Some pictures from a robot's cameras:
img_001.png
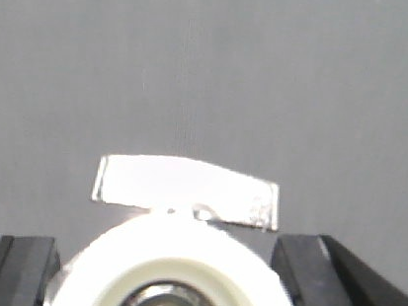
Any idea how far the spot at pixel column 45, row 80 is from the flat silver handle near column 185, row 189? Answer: 27.1 cm
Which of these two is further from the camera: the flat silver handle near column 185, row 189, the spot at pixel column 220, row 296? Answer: The flat silver handle near column 185, row 189
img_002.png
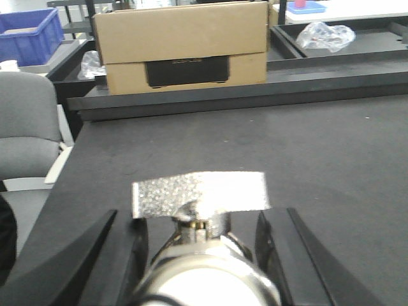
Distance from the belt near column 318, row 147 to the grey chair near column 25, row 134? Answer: 100.0 cm
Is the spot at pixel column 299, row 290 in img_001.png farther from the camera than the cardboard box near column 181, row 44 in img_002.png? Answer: No
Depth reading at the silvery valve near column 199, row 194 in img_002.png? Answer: 9.8 cm
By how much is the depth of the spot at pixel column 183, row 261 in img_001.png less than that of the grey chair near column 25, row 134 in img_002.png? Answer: 105.4 cm
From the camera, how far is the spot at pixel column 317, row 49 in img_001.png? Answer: 59.3 cm
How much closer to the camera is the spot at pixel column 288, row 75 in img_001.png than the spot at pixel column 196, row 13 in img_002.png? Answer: 28.8 cm
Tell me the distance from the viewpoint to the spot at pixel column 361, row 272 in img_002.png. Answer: 48.7 cm
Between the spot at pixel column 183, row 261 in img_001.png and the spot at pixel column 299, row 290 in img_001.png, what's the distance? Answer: 2.3 cm
